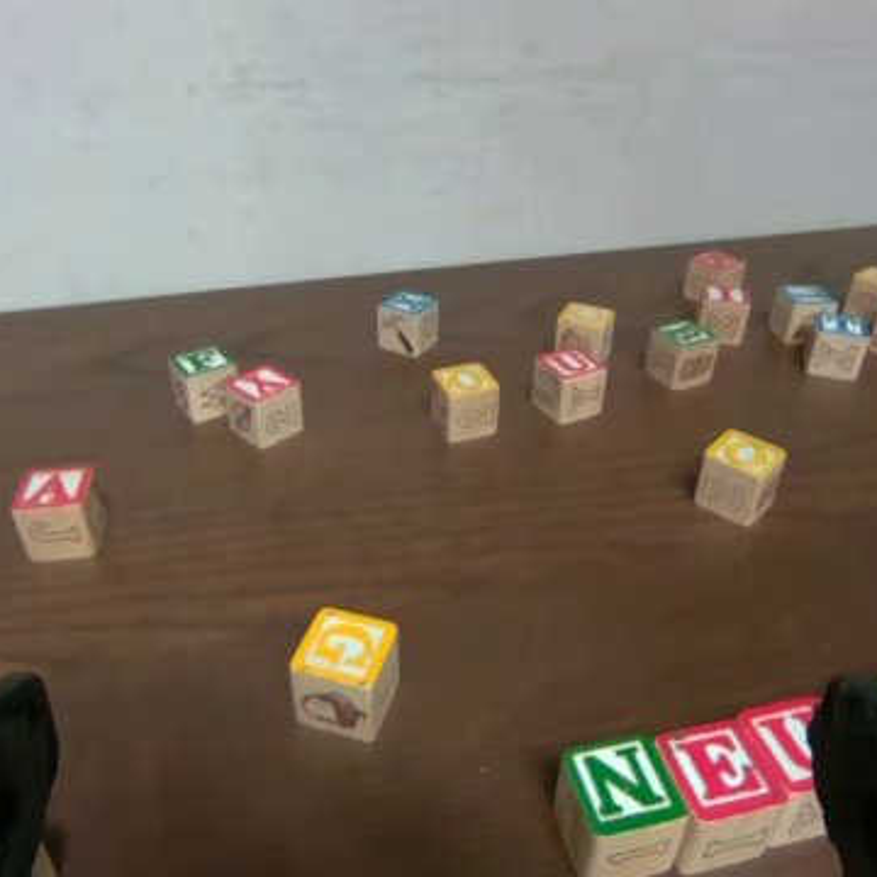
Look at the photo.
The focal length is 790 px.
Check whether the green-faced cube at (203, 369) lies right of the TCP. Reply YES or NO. NO
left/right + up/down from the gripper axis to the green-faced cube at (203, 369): left: 4.9 inches, down: 3.4 inches
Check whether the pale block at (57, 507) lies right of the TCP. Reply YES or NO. NO
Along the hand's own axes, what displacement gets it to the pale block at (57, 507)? left: 6.3 inches, down: 4.1 inches, forward: 8.7 inches
